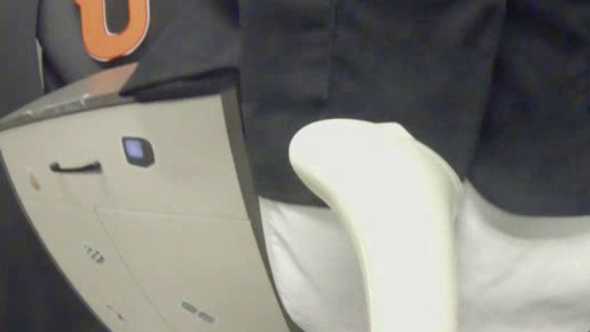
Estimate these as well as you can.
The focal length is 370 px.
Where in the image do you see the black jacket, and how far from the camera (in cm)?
(x=457, y=17), 21.1 centimetres
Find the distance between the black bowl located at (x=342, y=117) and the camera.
Not found.
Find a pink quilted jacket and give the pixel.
No pink quilted jacket visible.
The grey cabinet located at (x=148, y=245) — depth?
46.2 centimetres.
